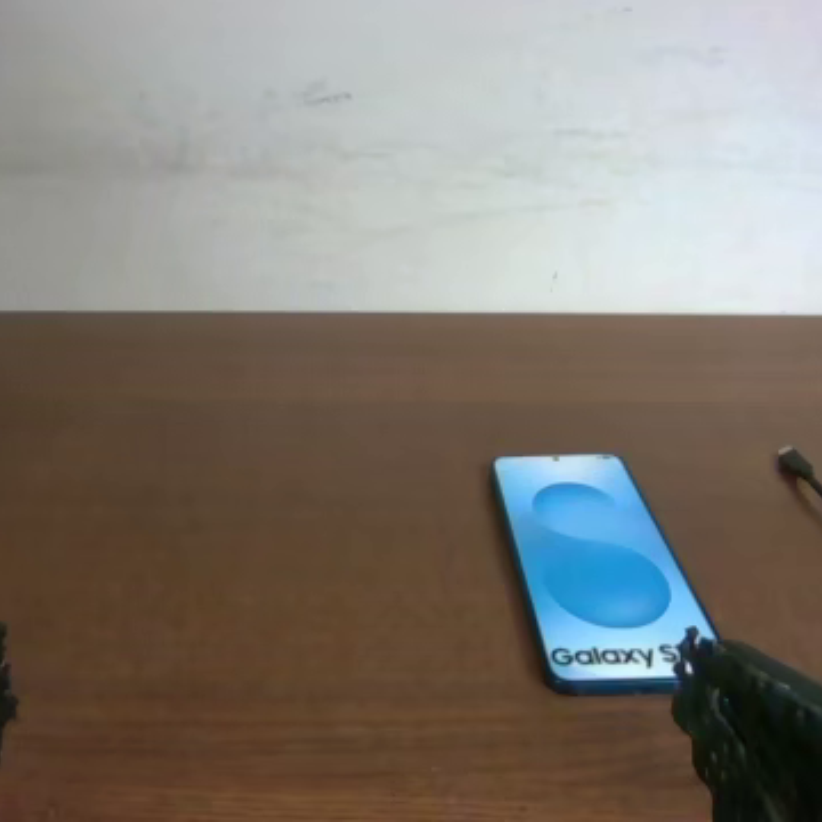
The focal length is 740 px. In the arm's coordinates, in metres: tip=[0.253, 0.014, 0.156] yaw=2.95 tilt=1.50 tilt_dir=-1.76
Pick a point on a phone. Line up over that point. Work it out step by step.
Phone: at (610, 594)
Where the gripper would land: below the picture
Offset right in the picture ≈ 0.107 m
Offset up in the picture ≈ 0.180 m
Picture right, in the arm's axes = (cos(yaw), sin(yaw)) = (cos(2.95), sin(2.95)) = (-0.982, 0.190)
Picture up, in the arm's axes = (-sin(yaw), cos(yaw)) = (-0.190, -0.982)
Move = offset right · picture right + offset up · picture up = 0.107 · (-0.982, 0.190) + 0.180 · (-0.190, -0.982) = (-0.139, -0.156) m
Goal = tip + move = (0.253, 0.014) + (-0.139, -0.156) = (0.114, -0.142) m
Distance to move = √((-0.139)² + (-0.156)²) = 0.209 m
Lined up already (within 0.02 m)? 0.209 ≥ 0.02, so no
